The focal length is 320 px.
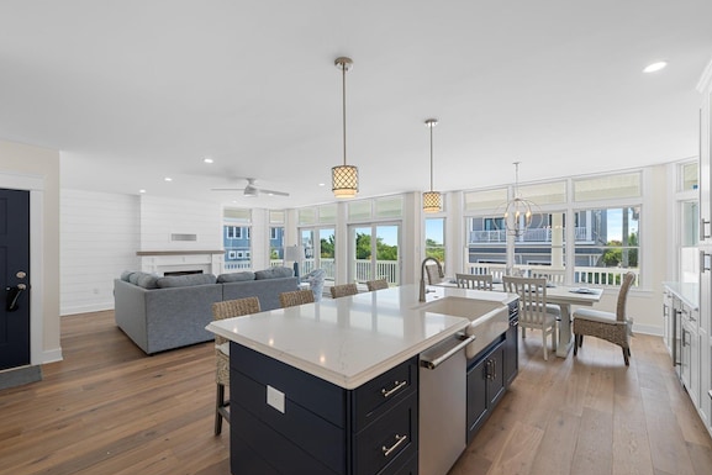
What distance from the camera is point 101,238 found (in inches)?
263

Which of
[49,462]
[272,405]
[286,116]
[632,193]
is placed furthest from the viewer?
[632,193]

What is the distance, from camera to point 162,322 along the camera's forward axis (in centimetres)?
391

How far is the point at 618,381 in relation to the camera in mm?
3112

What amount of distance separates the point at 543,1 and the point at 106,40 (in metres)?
2.39

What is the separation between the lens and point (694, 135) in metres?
3.52

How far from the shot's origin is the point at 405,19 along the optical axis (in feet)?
5.60

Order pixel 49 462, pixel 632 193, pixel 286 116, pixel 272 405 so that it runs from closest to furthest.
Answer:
pixel 272 405 < pixel 49 462 < pixel 286 116 < pixel 632 193

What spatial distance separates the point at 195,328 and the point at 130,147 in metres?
2.39

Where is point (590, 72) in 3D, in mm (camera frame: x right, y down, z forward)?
(1633, -1153, 2254)

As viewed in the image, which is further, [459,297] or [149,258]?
[149,258]

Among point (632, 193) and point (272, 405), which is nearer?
point (272, 405)

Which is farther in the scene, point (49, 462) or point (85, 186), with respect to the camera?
point (85, 186)

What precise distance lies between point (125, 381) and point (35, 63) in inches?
110

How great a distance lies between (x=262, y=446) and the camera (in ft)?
4.78

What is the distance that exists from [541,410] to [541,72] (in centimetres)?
258

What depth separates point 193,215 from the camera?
26.0 feet

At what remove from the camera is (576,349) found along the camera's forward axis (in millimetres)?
3937

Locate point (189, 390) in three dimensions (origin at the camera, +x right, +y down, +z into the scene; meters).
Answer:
(-1.56, 1.43, 2.97)

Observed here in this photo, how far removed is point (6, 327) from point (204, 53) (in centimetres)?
374

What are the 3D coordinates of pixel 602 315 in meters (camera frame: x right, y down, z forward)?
(2.92, 0.92, 3.81)

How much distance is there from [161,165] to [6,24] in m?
3.12

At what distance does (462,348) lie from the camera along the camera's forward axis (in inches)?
68.7
